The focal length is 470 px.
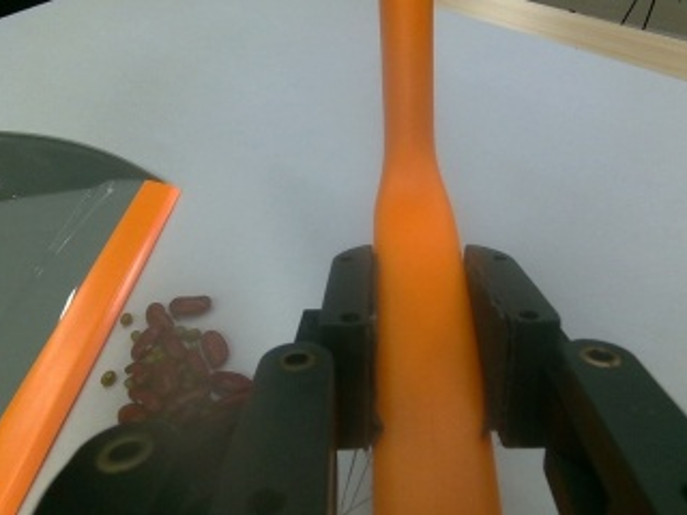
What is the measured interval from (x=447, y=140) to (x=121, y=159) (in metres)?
0.17

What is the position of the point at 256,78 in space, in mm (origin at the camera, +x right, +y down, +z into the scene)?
(-55, -114, 301)

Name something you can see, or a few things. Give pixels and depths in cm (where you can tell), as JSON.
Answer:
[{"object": "orange brush handle", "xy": [417, 267]}, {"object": "beans", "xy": [177, 359], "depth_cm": 17.3}]

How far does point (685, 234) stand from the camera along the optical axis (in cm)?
19.0

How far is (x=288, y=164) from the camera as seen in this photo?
0.794 feet

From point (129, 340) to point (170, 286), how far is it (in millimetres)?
26

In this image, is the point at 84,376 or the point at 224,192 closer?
the point at 84,376

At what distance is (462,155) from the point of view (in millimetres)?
235

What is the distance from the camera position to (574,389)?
0.208 ft

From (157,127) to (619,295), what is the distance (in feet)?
0.82

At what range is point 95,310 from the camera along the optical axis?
0.614 feet

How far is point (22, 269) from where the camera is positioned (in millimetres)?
206

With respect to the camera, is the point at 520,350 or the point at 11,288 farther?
the point at 11,288

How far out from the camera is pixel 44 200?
0.771ft

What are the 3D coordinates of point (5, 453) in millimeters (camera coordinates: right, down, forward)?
(-101, 59, 146)

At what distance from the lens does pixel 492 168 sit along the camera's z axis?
0.23 metres

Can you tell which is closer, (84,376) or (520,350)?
(520,350)

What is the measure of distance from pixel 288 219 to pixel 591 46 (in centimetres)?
28.1
